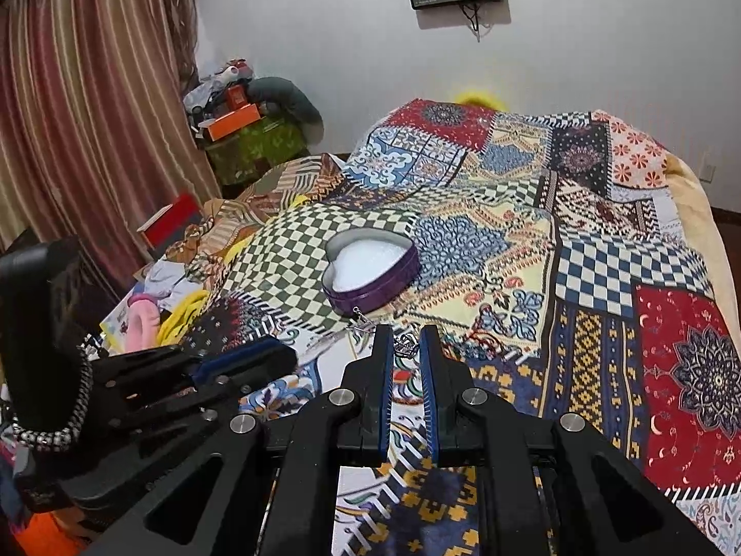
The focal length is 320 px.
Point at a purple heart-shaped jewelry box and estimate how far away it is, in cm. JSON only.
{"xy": [391, 282], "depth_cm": 30.2}
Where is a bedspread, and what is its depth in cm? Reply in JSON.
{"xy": [563, 278], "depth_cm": 26.5}
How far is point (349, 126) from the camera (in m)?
1.667
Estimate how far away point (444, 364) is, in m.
0.094
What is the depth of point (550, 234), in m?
0.303
